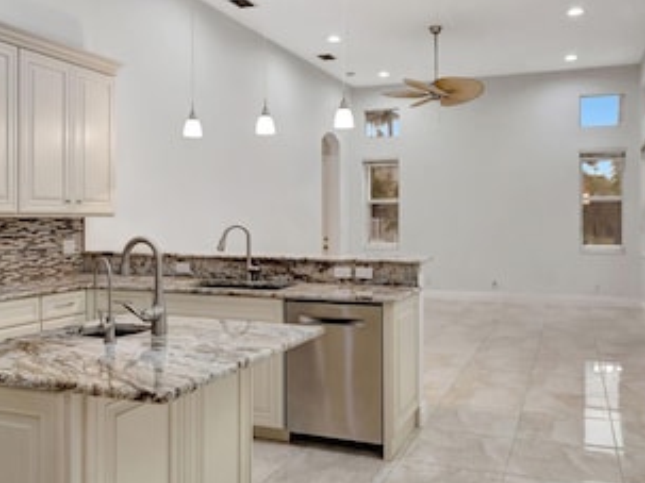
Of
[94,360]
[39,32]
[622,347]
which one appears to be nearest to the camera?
[94,360]

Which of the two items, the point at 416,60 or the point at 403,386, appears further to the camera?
the point at 416,60

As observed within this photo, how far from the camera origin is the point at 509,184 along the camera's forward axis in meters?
9.60

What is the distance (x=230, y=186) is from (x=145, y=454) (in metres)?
5.08

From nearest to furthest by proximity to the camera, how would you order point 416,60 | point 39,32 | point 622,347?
point 39,32 < point 622,347 < point 416,60

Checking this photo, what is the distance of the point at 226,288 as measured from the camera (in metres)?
3.87

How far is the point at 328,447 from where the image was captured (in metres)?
3.72

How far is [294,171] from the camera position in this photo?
8.56 m

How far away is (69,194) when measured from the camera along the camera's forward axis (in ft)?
13.9

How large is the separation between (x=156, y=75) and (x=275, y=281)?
249cm

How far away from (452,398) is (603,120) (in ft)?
20.3

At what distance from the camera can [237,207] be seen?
23.1ft

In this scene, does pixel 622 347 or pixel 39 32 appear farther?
pixel 622 347

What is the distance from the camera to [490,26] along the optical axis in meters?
7.10

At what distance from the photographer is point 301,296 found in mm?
3618

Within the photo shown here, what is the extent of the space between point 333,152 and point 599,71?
4.06m

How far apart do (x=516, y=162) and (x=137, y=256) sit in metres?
6.57

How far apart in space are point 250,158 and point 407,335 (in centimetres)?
404

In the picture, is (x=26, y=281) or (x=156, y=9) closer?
(x=26, y=281)

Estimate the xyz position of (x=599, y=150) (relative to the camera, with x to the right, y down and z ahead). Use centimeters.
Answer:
(395, -131, 917)

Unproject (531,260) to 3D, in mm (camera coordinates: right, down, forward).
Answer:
(3073, 275, 9512)

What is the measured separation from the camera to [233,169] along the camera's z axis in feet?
22.8

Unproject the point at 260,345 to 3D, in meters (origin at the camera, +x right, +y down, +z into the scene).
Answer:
(-0.20, 0.33, 2.10)
